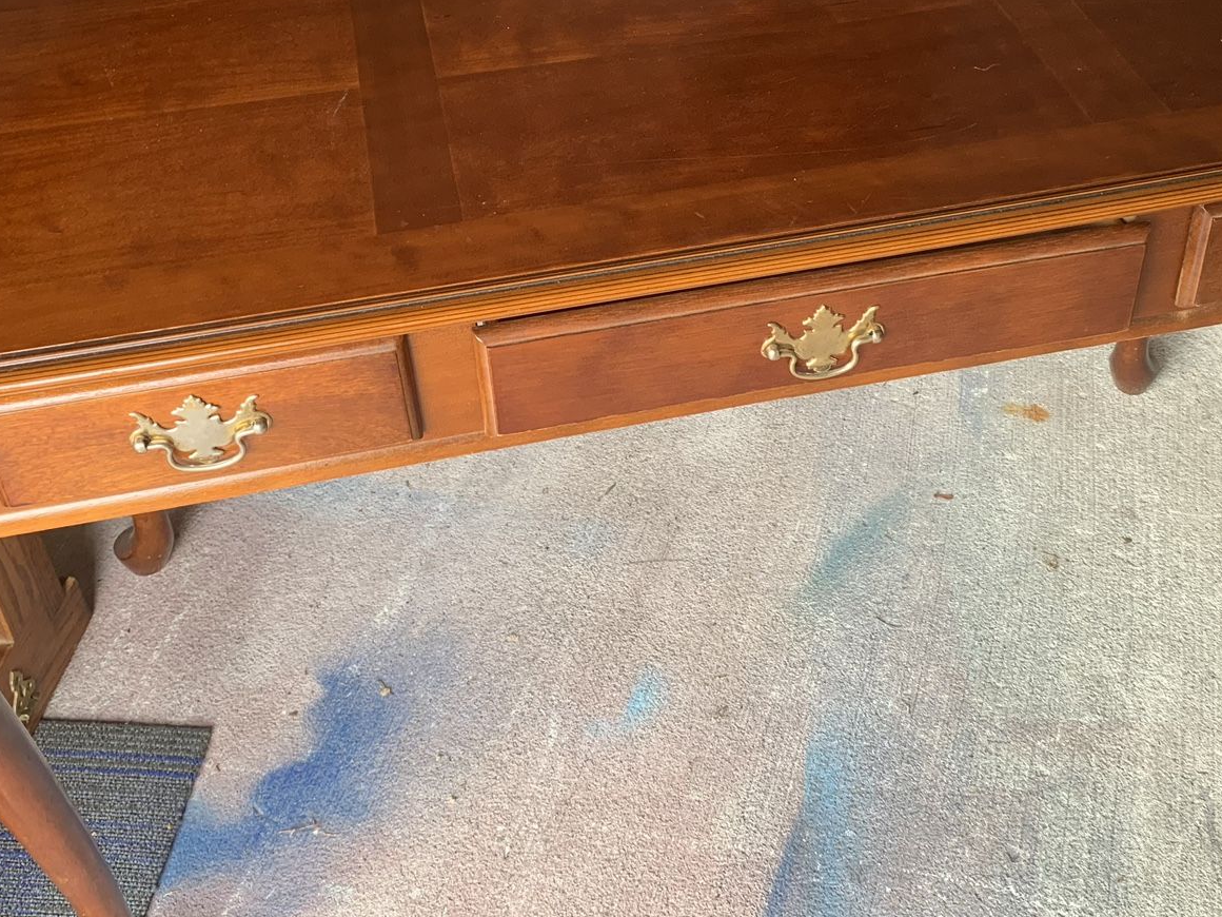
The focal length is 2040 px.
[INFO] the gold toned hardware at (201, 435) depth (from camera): 4 ft.
